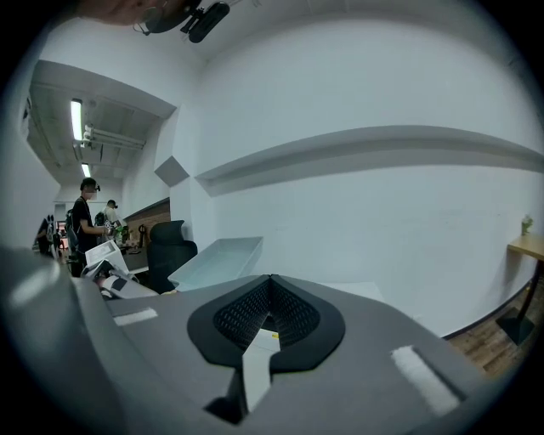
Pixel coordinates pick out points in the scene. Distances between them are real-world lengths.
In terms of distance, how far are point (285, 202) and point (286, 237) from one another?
0.207 m

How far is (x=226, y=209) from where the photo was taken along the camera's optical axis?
0.932 metres

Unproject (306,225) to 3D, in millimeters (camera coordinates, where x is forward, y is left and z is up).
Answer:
(704, -186, -63)

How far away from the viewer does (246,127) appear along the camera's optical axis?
0.654m

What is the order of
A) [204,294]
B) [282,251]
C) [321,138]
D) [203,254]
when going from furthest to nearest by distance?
[282,251]
[321,138]
[203,254]
[204,294]

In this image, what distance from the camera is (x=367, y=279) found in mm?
563

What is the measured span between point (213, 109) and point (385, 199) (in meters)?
1.282

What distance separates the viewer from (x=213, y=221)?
3.245 ft

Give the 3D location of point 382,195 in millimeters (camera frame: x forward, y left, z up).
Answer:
(538, -563, 95)

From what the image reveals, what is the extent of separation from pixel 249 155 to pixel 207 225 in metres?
0.627

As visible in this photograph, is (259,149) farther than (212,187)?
No

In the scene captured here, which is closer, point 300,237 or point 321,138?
point 321,138

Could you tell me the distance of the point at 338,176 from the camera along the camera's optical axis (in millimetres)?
629

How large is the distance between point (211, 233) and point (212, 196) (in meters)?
0.298

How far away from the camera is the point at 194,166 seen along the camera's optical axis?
0.852 meters

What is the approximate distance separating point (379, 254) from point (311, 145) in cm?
67.8

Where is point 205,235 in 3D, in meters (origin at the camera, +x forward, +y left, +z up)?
(0.915, 0.522, -0.165)

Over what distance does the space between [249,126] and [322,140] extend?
0.413 m

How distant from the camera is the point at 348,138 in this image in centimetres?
53.3

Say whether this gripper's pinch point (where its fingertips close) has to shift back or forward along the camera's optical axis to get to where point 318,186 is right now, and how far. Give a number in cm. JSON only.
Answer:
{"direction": "forward", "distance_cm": 56.7}

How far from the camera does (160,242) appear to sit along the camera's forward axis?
2.441 ft

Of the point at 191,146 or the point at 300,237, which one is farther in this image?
the point at 191,146

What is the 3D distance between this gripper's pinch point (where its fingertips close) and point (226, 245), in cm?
29.1

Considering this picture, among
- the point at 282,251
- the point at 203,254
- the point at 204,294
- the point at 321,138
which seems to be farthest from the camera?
the point at 282,251

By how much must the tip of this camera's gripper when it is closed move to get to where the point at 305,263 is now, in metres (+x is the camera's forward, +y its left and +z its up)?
(0.603, -0.196, -0.236)

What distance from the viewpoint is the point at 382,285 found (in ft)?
1.729

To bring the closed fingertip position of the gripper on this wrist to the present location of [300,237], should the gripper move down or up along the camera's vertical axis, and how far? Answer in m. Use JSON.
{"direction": "down", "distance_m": 0.079}
